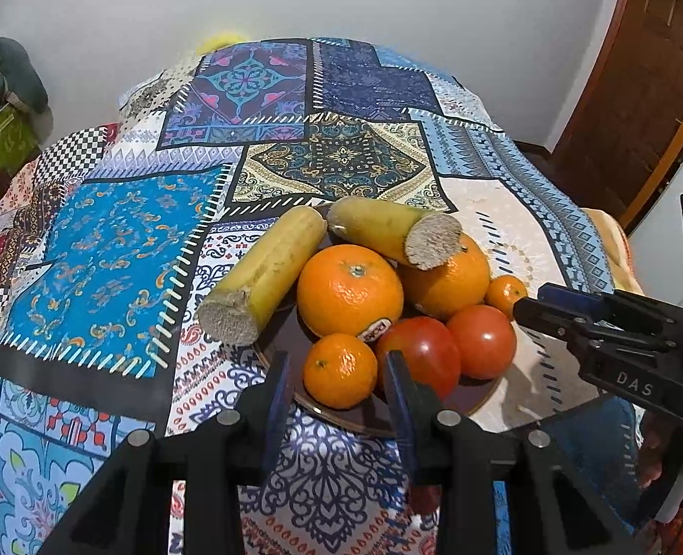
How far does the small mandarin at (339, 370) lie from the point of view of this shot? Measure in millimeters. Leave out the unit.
139

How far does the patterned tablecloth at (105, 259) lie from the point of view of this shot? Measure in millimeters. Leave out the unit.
206

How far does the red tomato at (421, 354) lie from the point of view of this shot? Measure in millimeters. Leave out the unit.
143

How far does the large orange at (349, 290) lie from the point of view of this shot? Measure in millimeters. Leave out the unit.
163

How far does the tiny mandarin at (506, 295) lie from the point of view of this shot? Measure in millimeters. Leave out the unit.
195

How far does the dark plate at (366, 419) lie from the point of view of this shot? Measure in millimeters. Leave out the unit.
148

